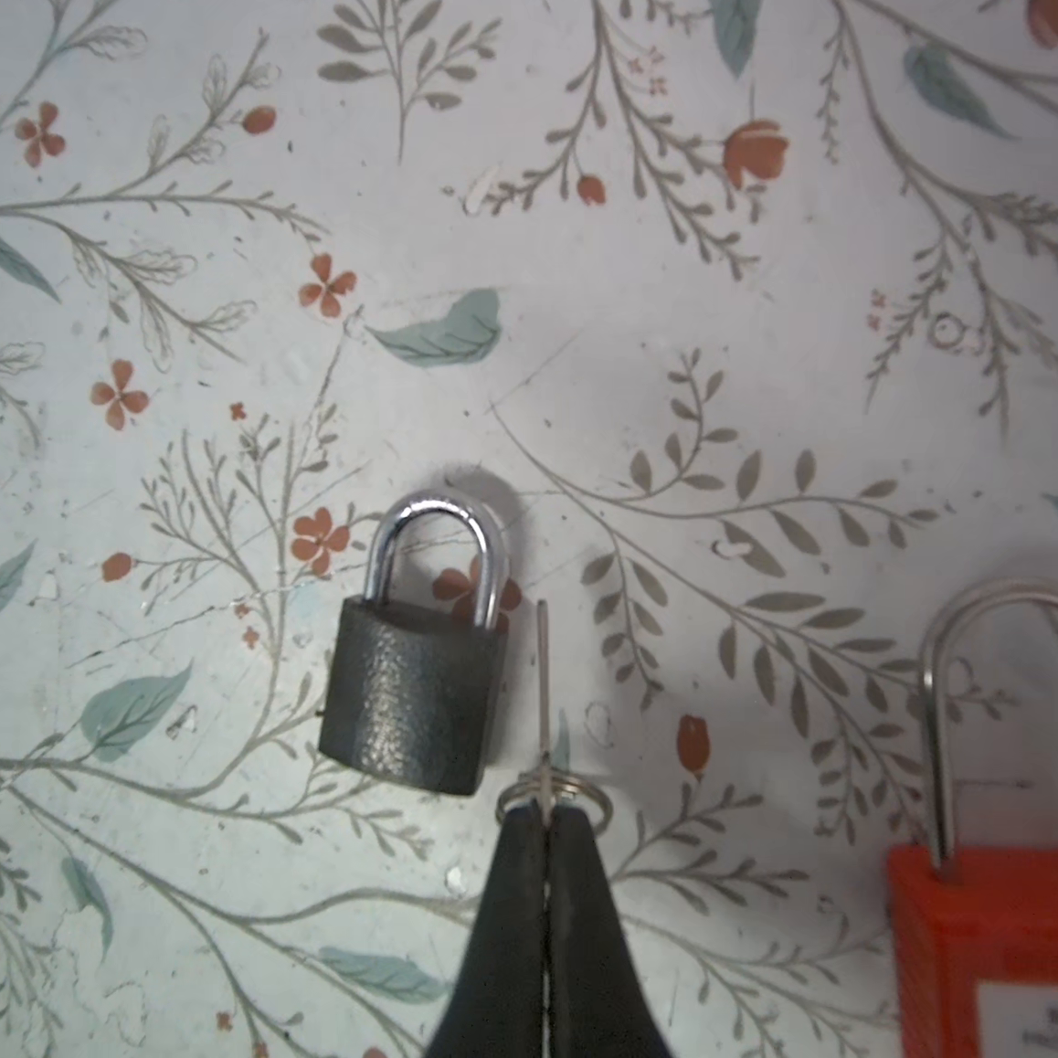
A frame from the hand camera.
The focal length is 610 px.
The span of the black lock from edge to edge is 31 mm.
